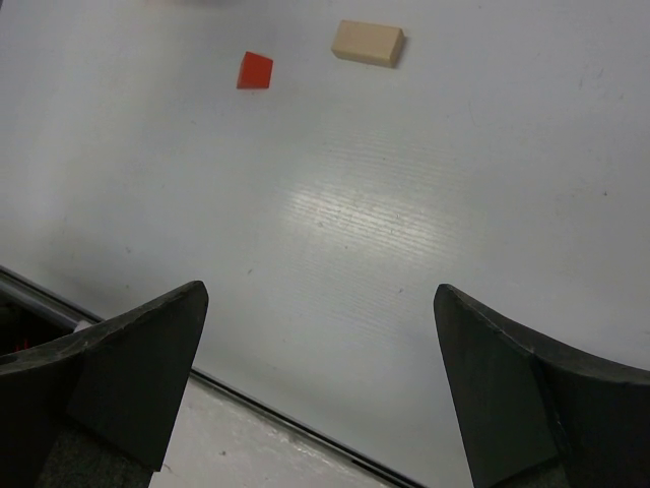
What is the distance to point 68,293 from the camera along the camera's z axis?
0.472 meters

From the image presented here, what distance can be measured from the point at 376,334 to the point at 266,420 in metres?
0.129

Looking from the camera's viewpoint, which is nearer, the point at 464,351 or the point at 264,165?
the point at 464,351

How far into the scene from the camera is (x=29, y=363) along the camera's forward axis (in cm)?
7.3

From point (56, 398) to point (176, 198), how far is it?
1.241 feet

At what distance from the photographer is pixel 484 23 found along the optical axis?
12.53 inches

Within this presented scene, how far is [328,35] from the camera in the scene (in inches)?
14.68

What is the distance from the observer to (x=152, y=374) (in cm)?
10.8

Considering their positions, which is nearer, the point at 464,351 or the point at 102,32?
the point at 464,351

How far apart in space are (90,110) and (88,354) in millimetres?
517

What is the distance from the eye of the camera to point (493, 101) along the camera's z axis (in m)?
0.310

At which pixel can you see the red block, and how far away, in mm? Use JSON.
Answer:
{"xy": [255, 70], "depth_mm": 391}

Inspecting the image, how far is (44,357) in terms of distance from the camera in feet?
0.255

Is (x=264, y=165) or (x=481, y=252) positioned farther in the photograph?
(x=264, y=165)

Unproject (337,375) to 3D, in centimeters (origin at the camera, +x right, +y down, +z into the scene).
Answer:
(0.3, 11.3, 33.4)

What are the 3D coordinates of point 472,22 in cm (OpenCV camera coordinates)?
(11.3, -17.8, 32.2)

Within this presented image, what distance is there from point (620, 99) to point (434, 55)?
5.54 inches

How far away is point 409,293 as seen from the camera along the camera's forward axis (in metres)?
0.319
